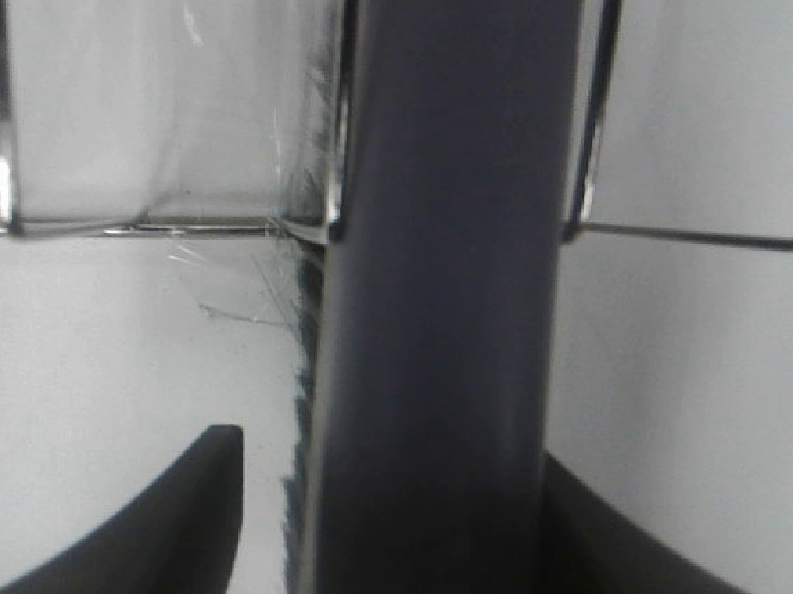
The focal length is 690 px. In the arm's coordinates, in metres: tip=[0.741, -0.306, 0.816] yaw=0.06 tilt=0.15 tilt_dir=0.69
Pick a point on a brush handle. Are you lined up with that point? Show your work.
Brush handle: pixel (437, 306)
Spot straight below the gripper: (360, 473)
Offset right in the image ≈ 0.007 m
Offset up in the image ≈ 0.036 m
Image right, in the arm's axes = (cos(yaw), sin(yaw)) = (cos(0.06), sin(0.06)) = (0.998, 0.060)
Image up, in the arm's axes = (-sin(yaw), cos(yaw)) = (-0.060, 0.998)
Move = offset right * image right + offset up * image up = 0.007 * (0.998, 0.060) + 0.036 * (-0.060, 0.998) = (0.005, 0.036) m
Goal = tip + move = (0.741, -0.306) + (0.005, 0.036) = (0.746, -0.270) m
Length of the move = sqrt(0.005^2 + 0.036^2) = 0.036 m
Lined up (within 0.02 m)? 0.036 >= 0.02, so no
